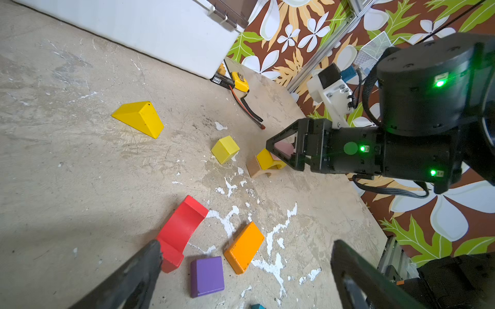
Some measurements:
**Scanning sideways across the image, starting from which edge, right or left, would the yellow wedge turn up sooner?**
left

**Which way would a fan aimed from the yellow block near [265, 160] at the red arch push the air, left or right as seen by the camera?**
left

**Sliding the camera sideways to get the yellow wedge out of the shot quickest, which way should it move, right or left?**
right

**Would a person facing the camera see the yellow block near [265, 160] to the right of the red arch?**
no

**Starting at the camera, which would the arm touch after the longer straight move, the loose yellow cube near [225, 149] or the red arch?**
the loose yellow cube

